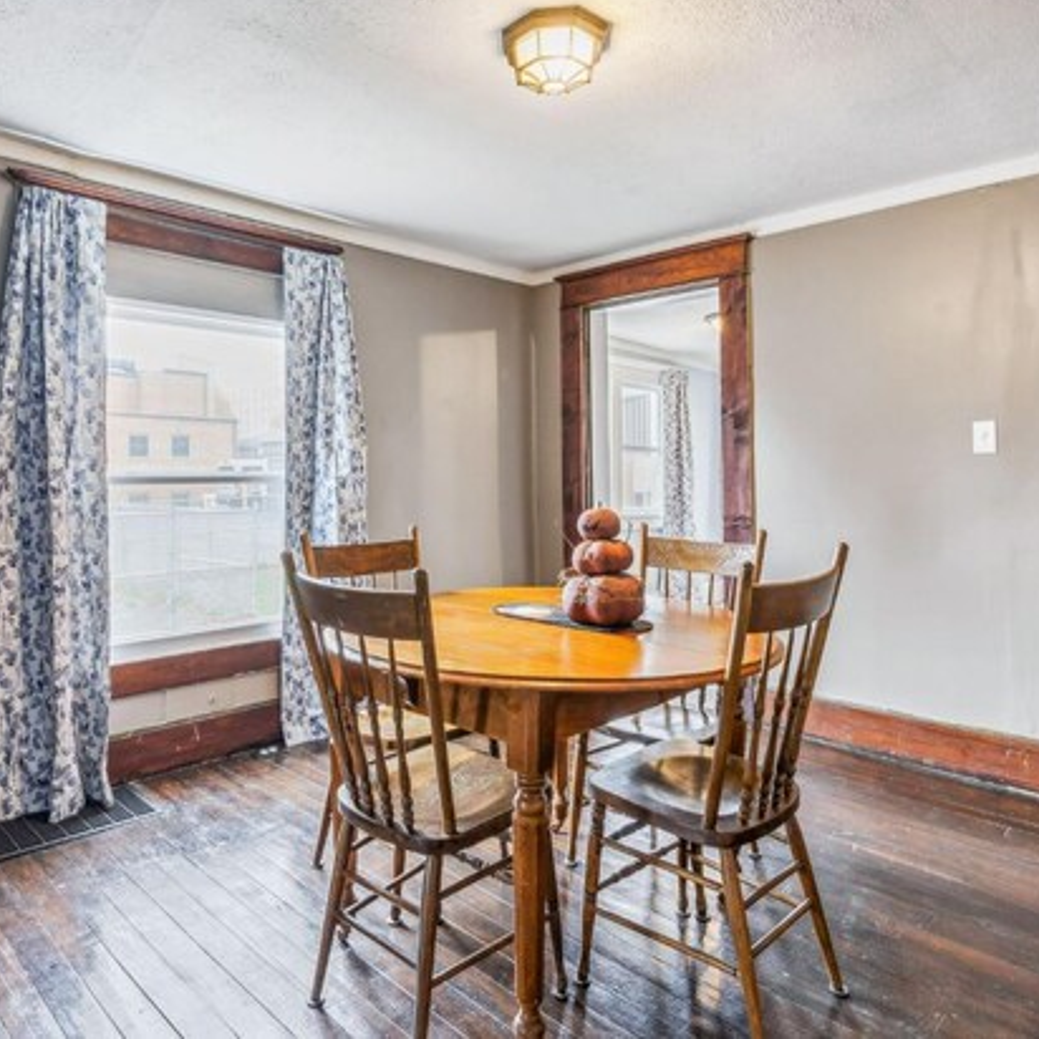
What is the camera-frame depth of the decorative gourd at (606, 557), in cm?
210.2
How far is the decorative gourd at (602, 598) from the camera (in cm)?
205.9
